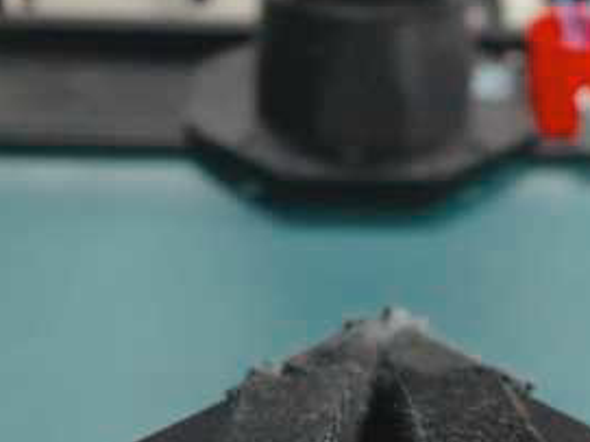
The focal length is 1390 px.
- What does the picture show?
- It shows a teal surface with a black round object on a flat angular base at the top, a bright red item at the right edge, and worn dark gripper tips at the bottom.
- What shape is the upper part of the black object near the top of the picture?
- It looks roughly like a cylinder.
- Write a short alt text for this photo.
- A blurry close-up of a teal surface with dark objects above and below it.
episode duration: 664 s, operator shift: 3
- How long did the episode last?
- The episode lasted 664 s.
- What's the depth to the point at x=573, y=68? Use centimeters. Answer in a sentence.
- The camera is 79.2 cm from the point at x=573, y=68.
- Compute the depth of the point at x=375, y=194 in camera coordinates. Use centimeters. Tell me briefly.
- Depth: 71.2 cm.
